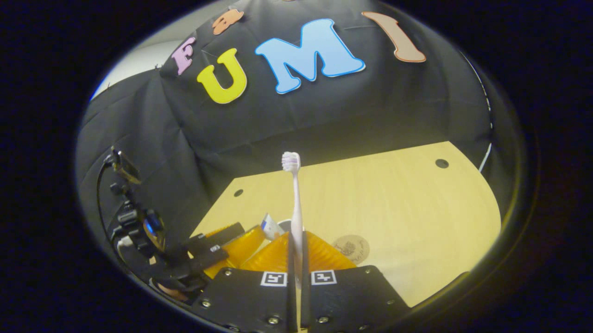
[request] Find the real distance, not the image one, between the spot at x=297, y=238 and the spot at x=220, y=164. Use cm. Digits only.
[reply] 92.9
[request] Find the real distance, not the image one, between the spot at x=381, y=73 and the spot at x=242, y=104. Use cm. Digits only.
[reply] 59.1
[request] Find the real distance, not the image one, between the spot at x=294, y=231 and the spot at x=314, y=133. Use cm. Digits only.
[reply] 52.2
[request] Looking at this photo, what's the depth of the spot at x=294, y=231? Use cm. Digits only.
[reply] 13.7
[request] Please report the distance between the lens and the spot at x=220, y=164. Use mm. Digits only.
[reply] 900
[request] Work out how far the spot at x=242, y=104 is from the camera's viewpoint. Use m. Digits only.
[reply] 0.589
